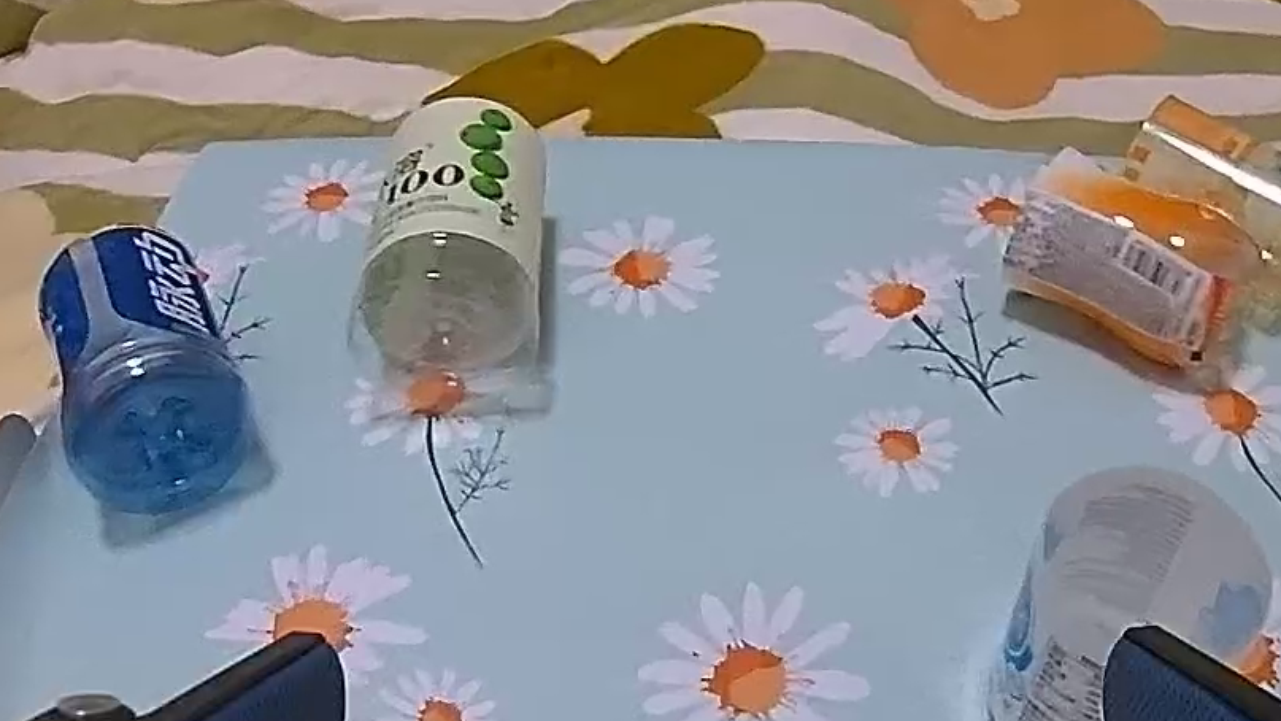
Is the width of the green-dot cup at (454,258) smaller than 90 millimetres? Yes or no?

yes

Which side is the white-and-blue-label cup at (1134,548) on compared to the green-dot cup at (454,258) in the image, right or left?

right

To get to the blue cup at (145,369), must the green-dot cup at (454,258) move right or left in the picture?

left

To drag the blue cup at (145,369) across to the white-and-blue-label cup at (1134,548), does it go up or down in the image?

down

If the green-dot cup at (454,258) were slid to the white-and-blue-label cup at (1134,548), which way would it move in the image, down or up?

down

